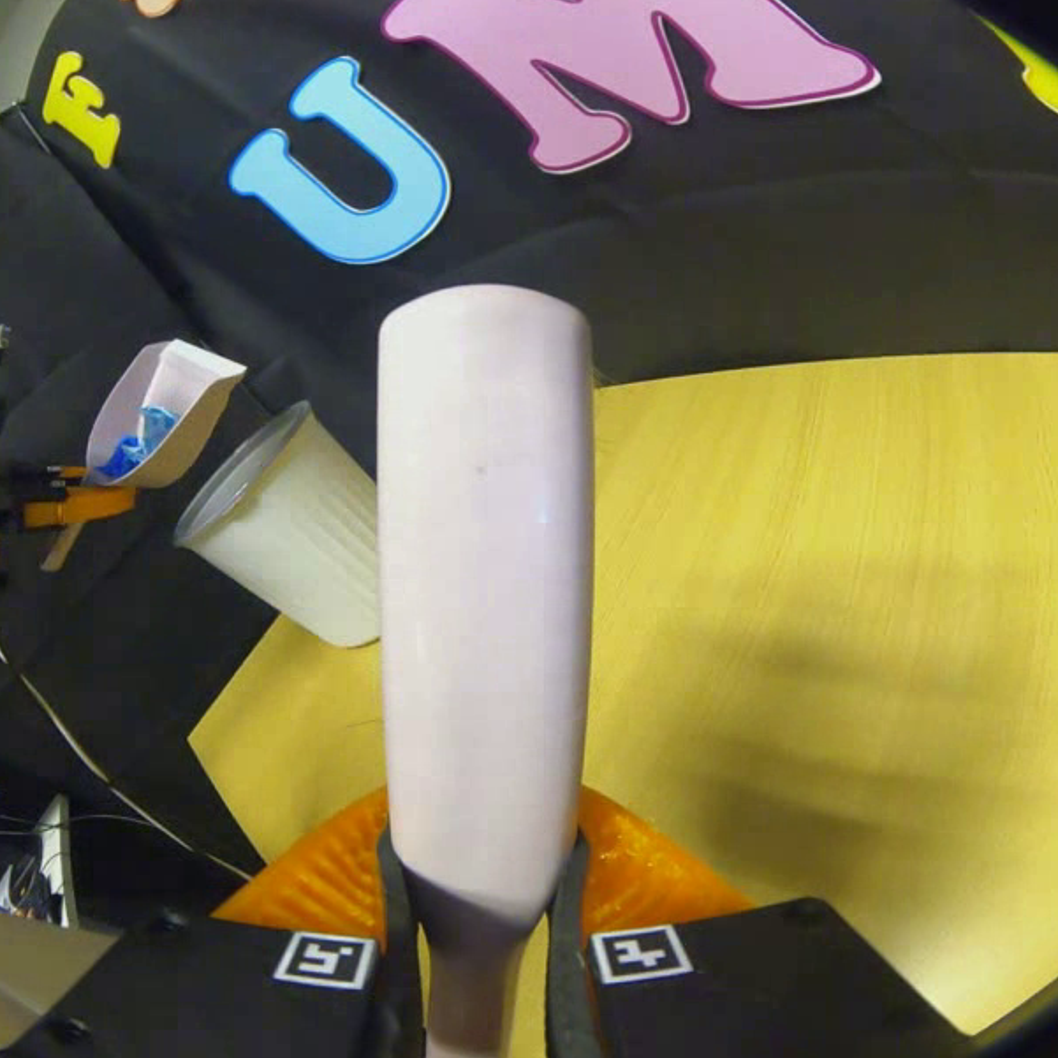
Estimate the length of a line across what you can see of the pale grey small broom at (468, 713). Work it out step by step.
Actual span: about 3.4 cm
Edges: (384, 713), (585, 713)
Span in the image = 585 - 384 = 201 px
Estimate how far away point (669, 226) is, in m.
0.447
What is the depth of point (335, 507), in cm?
55.7
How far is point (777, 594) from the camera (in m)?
0.347
